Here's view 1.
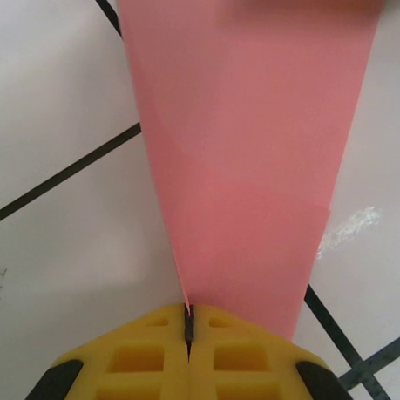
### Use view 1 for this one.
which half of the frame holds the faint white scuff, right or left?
right

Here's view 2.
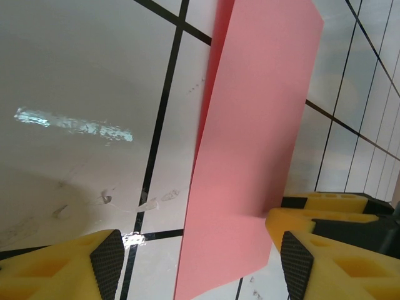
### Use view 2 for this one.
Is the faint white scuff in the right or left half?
left

